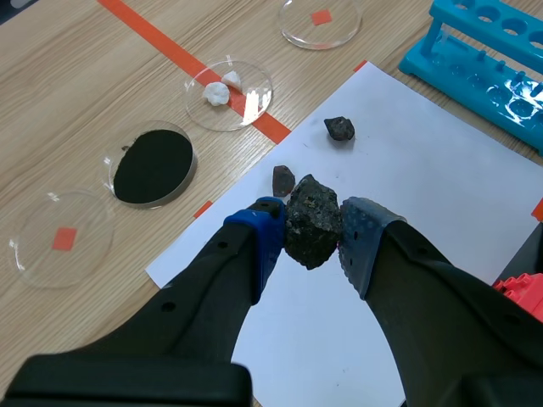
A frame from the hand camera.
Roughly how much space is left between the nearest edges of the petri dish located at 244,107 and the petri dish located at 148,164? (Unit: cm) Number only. 1.6
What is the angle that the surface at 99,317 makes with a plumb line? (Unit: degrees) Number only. 90
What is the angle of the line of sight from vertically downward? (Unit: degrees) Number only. 23
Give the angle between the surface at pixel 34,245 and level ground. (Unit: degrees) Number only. 1
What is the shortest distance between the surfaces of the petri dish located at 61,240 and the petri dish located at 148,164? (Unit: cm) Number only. 1.1
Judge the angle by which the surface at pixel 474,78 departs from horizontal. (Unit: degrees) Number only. 1
